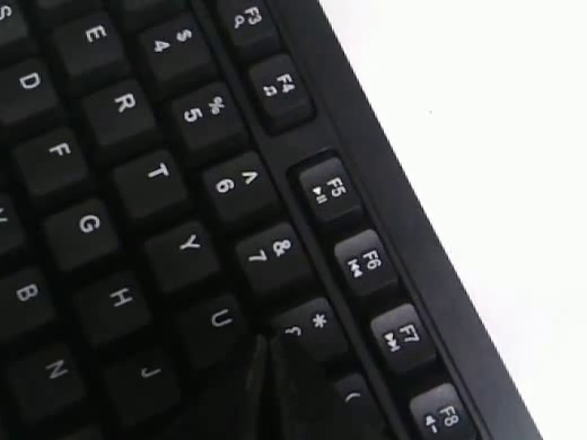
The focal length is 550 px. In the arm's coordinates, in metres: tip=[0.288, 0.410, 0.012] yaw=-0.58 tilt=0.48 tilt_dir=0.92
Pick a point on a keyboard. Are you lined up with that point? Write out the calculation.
Keyboard: at (142, 192)
Spot straight below the gripper: (267, 401)
Offset right in the image ≈ -0.029 m
Offset up in the image ≈ 0.047 m
Image right, in the arm's axes = (cos(yaw), sin(yaw)) = (cos(-0.58), sin(-0.58)) = (0.836, -0.548)
Image up, in the arm's axes = (-sin(yaw), cos(yaw)) = (0.548, 0.836)
Move = offset right × image right + offset up × image up = -0.029 × (0.836, -0.548) + 0.047 × (0.548, 0.836) = (0.002, 0.055) m
Target = tip + move = (0.288, 0.410) + (0.002, 0.055) = (0.290, 0.465) m
Distance to move = √(0.002² + 0.055²) = 0.055 m
Lined up (within 0.02 m)? 0.055 ≥ 0.02, so no
